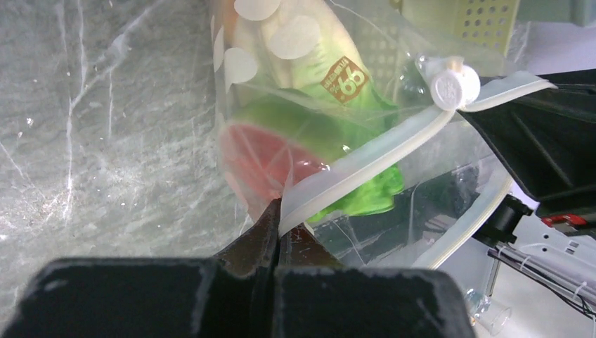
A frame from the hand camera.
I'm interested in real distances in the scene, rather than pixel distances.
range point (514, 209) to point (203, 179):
46 centimeters.
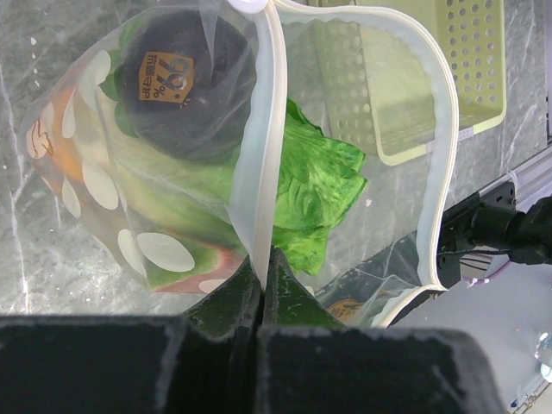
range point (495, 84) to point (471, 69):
4 centimeters.
